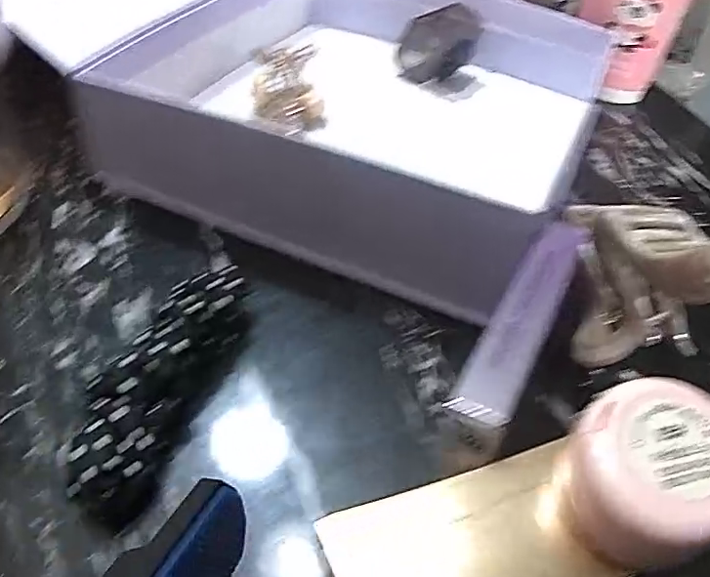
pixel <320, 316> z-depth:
236 mm
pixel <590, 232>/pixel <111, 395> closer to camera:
Pixel <111, 395>
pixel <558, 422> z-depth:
204 mm
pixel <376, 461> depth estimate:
193 mm
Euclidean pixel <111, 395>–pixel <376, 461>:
90 mm
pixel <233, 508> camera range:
110 mm
